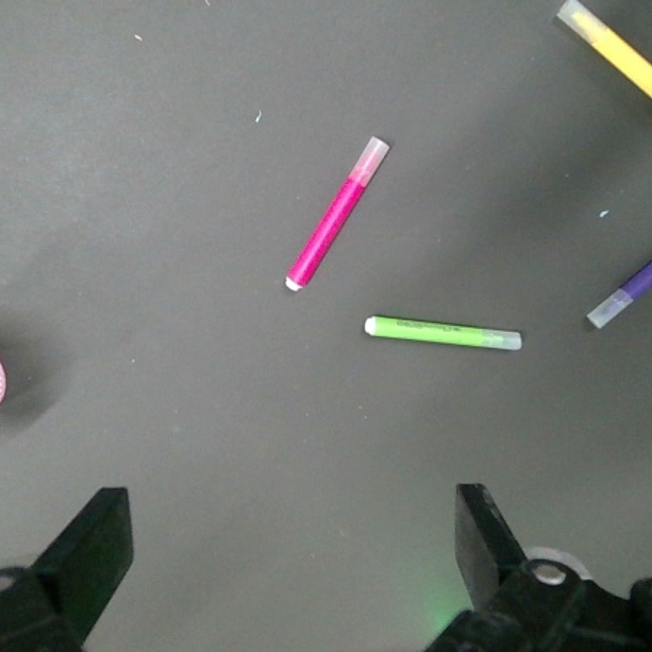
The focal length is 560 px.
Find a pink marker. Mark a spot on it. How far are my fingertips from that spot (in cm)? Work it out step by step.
Where the fingertips would meet: pixel (295, 522), depth ≈ 16.4 cm
Pink marker: pixel (335, 215), depth ≈ 43.5 cm
Forward = object depth − fingertip depth = 43.5 − 16.4 = 27.1 cm
Right of the fingertips ≈ 1.4 cm
Down from the fingertips ≈ -13.6 cm
Straight-line distance = √(forward² + right² + down²) = √(27.1² + 1.4² + (-13.6)²) = 30.4 cm
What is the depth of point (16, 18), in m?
0.39
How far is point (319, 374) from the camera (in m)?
0.48
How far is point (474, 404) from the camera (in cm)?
50.3
